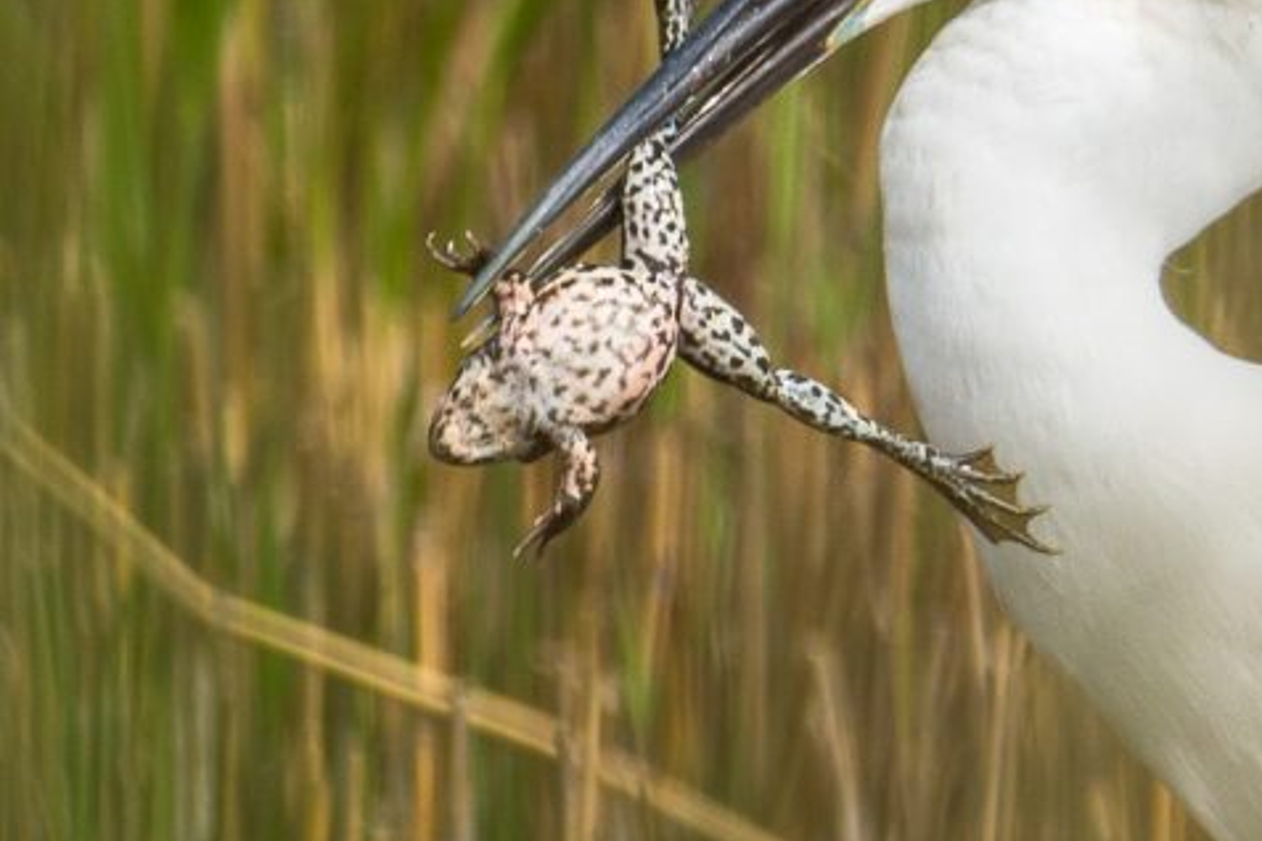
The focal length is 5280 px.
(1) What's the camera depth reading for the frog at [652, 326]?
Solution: The frog at [652, 326] sits about 1093 mm away.
